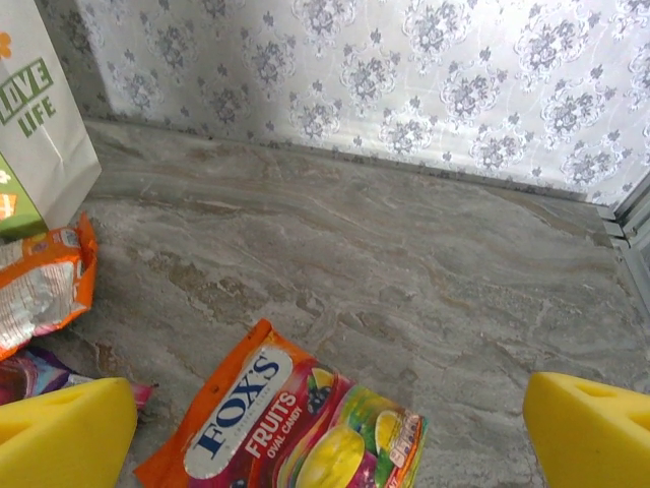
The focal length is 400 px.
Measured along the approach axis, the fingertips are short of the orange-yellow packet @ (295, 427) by 0.11 m.
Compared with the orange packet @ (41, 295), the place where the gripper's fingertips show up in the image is lower.
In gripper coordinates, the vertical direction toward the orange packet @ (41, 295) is down.
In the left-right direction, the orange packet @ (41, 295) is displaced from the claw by 0.21 m left.
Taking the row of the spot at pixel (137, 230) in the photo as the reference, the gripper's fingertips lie below it.
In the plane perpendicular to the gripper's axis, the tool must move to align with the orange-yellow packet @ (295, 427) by 0.02 m left and 0.15 m down.
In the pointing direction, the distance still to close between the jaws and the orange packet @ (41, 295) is 0.18 m.
